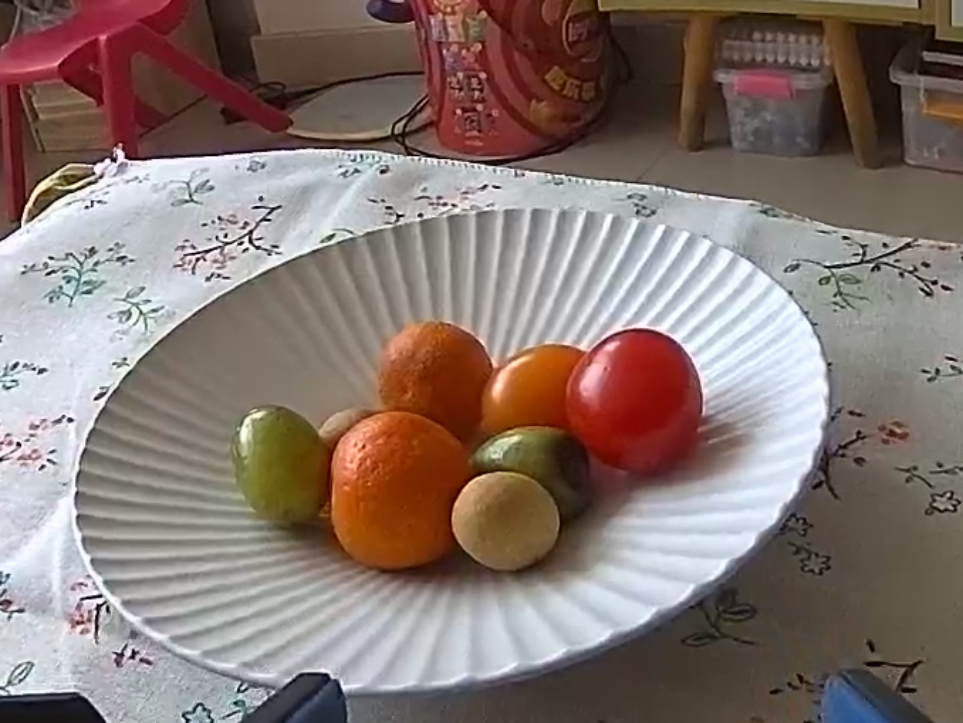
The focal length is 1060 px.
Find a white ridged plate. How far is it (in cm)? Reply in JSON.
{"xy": [247, 598], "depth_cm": 25.2}
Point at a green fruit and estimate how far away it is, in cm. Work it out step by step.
Position in the image: (279, 458)
Edge pixels: (280, 406), (280, 523)
Span in pixels = 523 − 406 = 117 px
True span ≈ 3.2 cm
Distance = focal length × true span ÷ span in pixels = 1060 × 3.2 ÷ 117 = 29.0 cm
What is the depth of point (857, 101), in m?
1.15
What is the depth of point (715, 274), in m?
0.33
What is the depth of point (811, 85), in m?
1.17
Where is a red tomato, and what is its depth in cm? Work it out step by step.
Position in the image: (634, 394)
Edge pixels: (588, 352), (688, 452)
Span in pixels = √((688 − 588)² + (452 − 352)²) = 141 px
True span ≈ 3.8 cm
Distance = focal length × true span ÷ span in pixels = 1060 × 3.8 ÷ 141 = 28.6 cm
